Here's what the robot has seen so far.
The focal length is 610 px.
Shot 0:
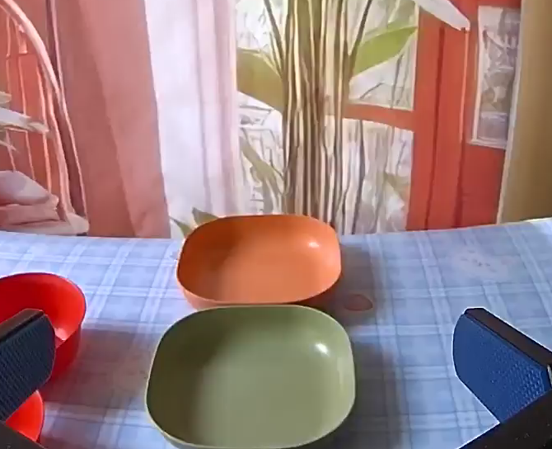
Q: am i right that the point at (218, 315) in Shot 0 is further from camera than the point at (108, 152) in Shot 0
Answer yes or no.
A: no
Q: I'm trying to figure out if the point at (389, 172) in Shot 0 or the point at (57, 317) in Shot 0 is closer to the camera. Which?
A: point at (57, 317) in Shot 0
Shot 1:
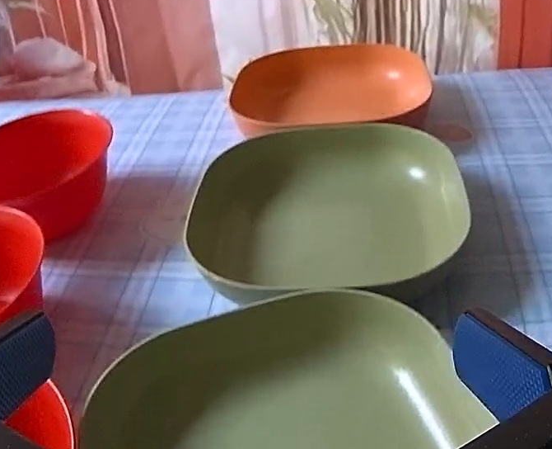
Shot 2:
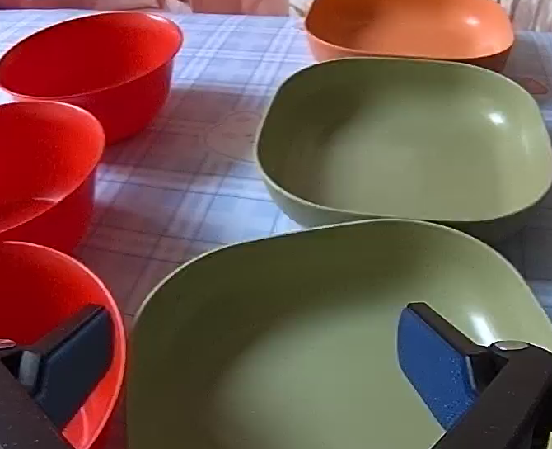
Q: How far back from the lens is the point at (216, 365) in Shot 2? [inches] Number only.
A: 9.2
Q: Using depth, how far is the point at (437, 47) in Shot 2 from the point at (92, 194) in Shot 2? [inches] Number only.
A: 11.8
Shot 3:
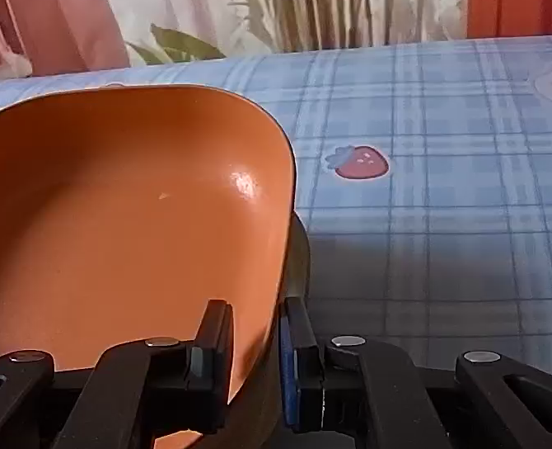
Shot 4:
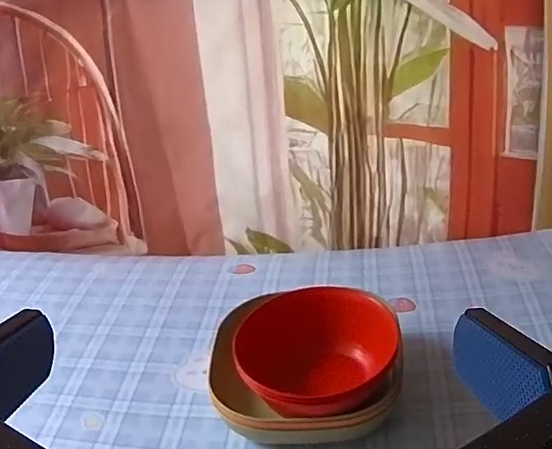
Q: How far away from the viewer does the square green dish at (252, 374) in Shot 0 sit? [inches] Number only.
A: 18.7
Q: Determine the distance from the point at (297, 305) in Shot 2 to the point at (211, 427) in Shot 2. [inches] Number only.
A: 2.4
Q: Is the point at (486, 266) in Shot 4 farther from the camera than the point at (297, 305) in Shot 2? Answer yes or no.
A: yes
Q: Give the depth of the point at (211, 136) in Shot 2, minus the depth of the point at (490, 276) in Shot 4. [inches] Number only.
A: -9.8
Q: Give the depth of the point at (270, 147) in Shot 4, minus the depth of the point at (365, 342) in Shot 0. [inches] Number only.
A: 9.1
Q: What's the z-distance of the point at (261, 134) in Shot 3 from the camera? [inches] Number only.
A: 7.3
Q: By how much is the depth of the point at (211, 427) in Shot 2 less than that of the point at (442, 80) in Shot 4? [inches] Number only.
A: 17.4
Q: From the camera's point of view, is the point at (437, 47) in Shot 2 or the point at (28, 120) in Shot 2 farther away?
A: point at (437, 47) in Shot 2
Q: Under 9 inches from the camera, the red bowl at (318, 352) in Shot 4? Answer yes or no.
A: no
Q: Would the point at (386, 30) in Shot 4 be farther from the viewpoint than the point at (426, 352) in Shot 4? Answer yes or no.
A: yes
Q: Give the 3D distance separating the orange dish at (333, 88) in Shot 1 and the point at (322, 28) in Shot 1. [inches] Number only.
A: 4.8
